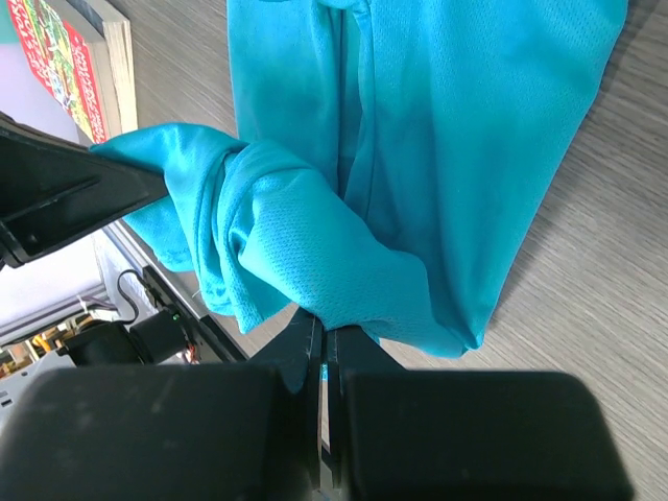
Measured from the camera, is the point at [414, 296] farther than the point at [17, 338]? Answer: No.
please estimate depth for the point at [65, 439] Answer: About 0.031 m.
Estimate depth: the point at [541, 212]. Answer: About 0.184 m.
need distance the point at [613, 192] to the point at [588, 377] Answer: About 0.095 m.
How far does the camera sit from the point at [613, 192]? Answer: About 0.161 m.
